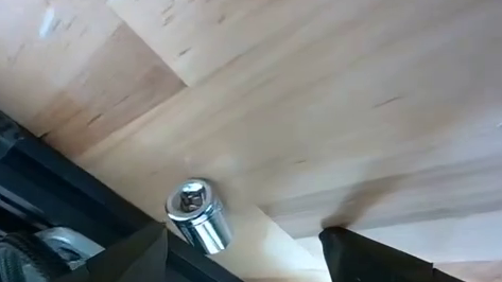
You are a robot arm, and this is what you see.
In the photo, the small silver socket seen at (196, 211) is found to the left of the gripper.
